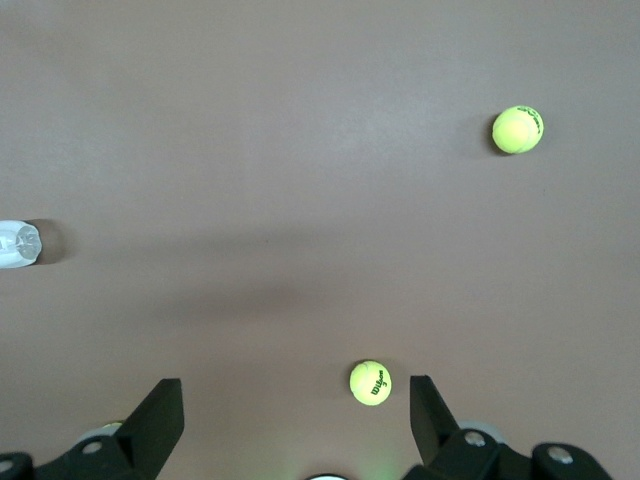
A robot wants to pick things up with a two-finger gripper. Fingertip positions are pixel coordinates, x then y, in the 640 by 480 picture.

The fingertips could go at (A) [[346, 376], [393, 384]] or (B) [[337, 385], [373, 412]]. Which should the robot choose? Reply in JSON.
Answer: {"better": "A", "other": "slips"}

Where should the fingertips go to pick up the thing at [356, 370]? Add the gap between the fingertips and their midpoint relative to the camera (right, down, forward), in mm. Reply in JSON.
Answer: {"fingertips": [[345, 384], [395, 376]], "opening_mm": 85, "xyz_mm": [79, 230, 640]}

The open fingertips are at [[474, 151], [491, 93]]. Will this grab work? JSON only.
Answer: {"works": false, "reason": "misses"}

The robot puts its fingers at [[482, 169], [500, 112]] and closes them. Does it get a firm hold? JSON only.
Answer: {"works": false, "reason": "finger_hits_object"}

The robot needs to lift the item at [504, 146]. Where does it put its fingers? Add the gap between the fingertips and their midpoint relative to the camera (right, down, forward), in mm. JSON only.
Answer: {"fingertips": [[510, 101], [517, 160]], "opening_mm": 86, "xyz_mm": [281, -163, 564]}

